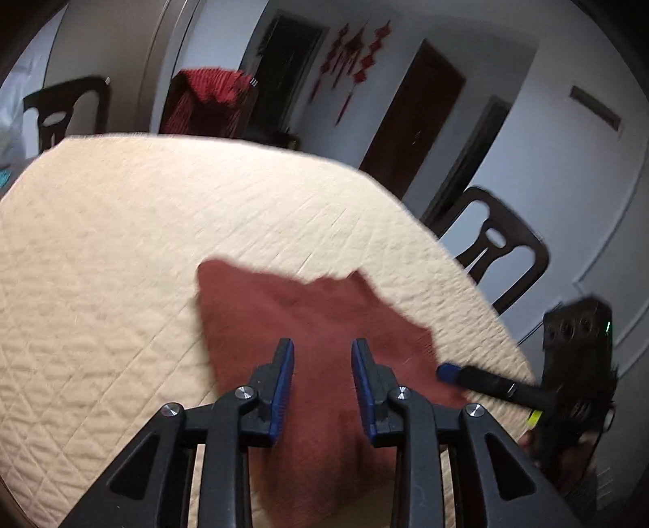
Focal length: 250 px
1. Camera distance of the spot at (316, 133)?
107.7 inches
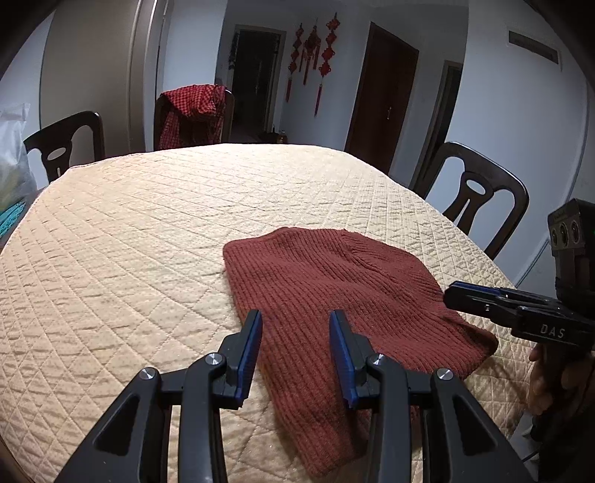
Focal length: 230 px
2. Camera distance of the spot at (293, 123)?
113.4 inches
